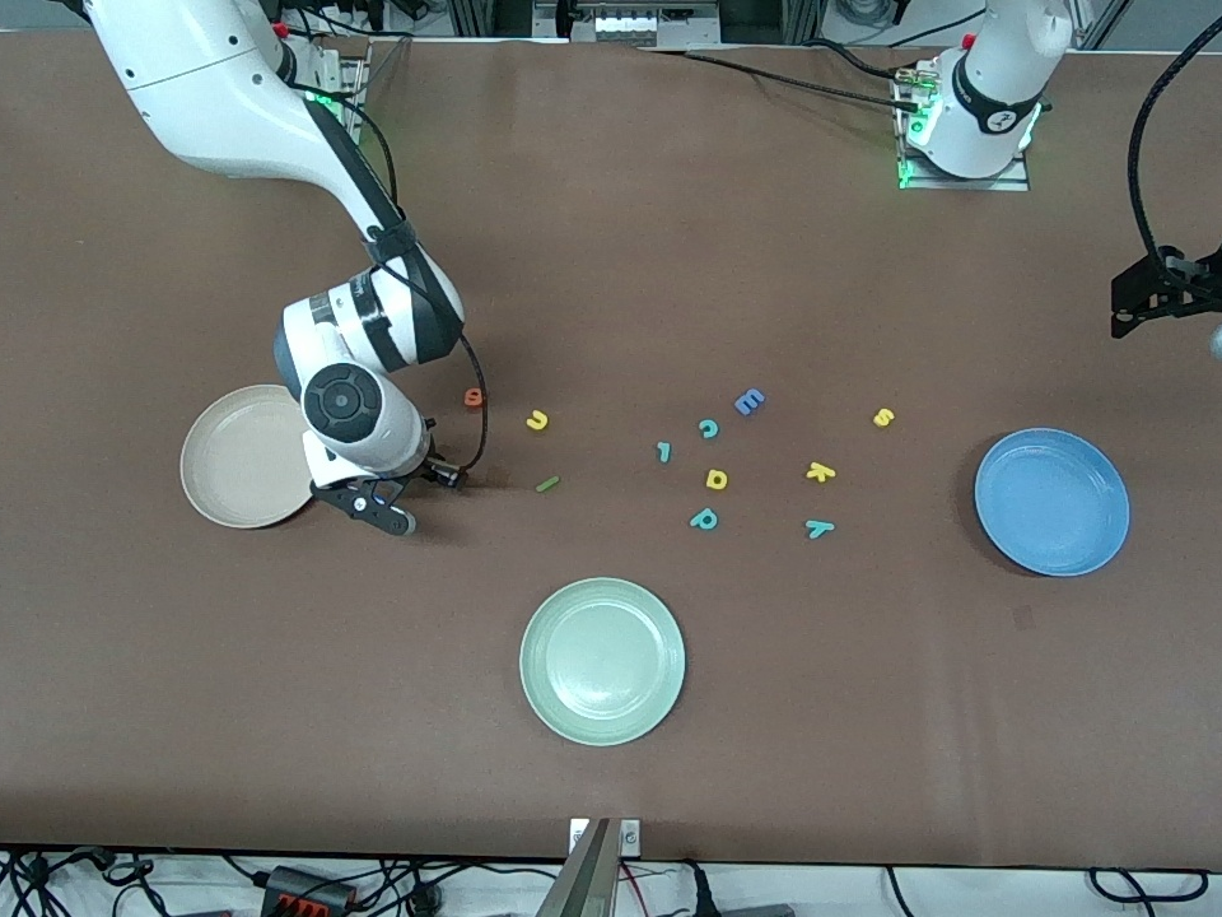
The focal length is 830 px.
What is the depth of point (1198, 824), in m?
0.970
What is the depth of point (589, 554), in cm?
107.3
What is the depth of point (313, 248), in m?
1.223
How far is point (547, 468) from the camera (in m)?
1.113
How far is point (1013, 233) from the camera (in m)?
1.229
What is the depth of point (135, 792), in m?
0.979
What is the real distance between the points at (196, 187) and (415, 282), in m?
0.692
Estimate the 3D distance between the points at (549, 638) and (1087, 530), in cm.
71.1
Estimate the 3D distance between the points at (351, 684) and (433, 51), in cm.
98.8
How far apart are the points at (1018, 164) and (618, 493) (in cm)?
80.9
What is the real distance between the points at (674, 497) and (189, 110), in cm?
69.0
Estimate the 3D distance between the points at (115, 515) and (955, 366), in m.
1.153
